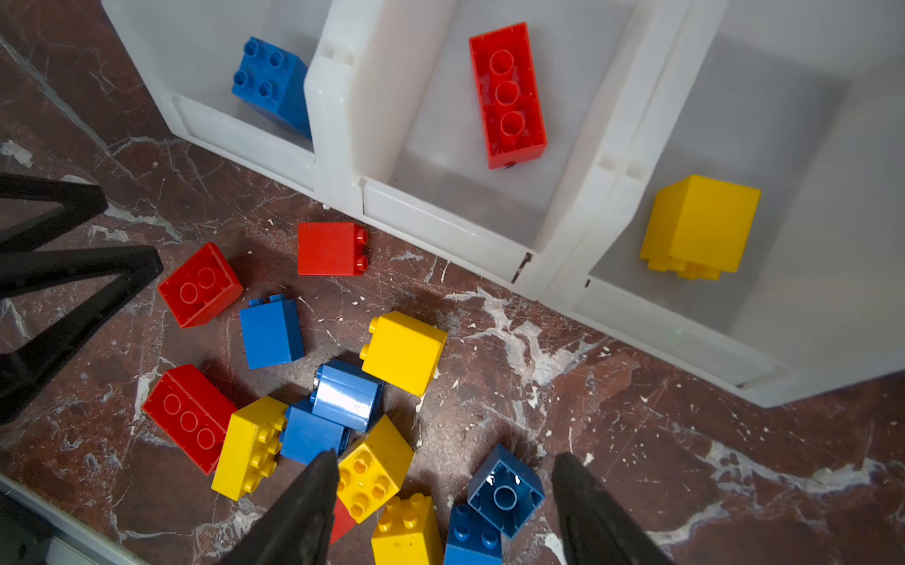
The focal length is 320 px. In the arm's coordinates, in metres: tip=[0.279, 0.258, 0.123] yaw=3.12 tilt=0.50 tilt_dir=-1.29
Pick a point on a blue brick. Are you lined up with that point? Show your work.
Blue brick: pixel (268, 79)
Spot straight below the gripper: (466, 366)
Error right in the image ≈ -0.104 m
Error up in the image ≈ 0.156 m
Image right, in the arm's axes = (cos(yaw), sin(yaw)) = (cos(3.12), sin(3.12)) = (-1.000, 0.022)
Image up, in the arm's axes = (-sin(yaw), cos(yaw)) = (-0.022, -1.000)
Move = error right × image right + error up × image up = -0.104 × (-1.000, 0.022) + 0.156 × (-0.022, -1.000) = (0.101, -0.158) m
Target = tip + move = (0.279, 0.258) + (0.101, -0.158) = (0.380, 0.100) m
Length of the move = √(0.101² + (-0.158)²) = 0.188 m
Lined up (within 0.02 m)? 0.188 ≥ 0.02, so no
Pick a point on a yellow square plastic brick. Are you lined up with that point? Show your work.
Yellow square plastic brick: pixel (252, 444)
Spot straight below the gripper: (466, 366)
Error right in the image ≈ -0.128 m
Error up in the image ≈ -0.042 m
Image right, in the arm's axes = (cos(yaw), sin(yaw)) = (cos(3.12), sin(3.12)) = (-1.000, 0.022)
Image up, in the arm's axes = (-sin(yaw), cos(yaw)) = (-0.022, -1.000)
Move = error right × image right + error up × image up = -0.128 × (-1.000, 0.022) + (-0.042) × (-0.022, -1.000) = (0.129, 0.039) m
Target = tip + move = (0.279, 0.258) + (0.129, 0.039) = (0.408, 0.297) m
Length of the move = √(0.129² + 0.039²) = 0.135 m
Lined up (within 0.02 m)? 0.135 ≥ 0.02, so no
